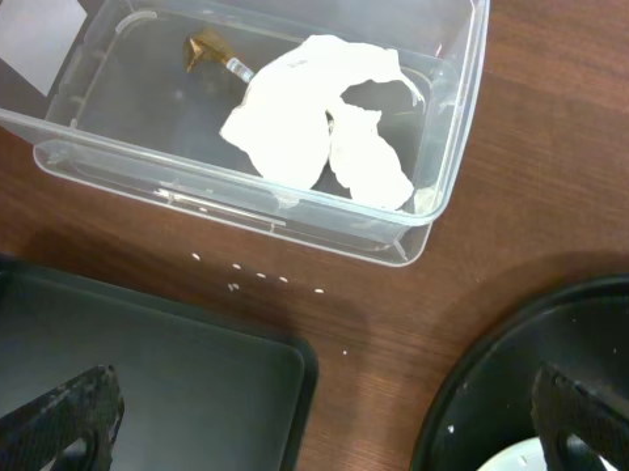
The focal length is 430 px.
Question: Quick one: is the shallow black tray seen at (19, 322) leftward of the tool tip? (Y/N)
Answer: Y

Question: What forward advance puts the fingertips level with the shallow black tray seen at (19, 322) in cm? Leave out the unit.
Answer: 18.5

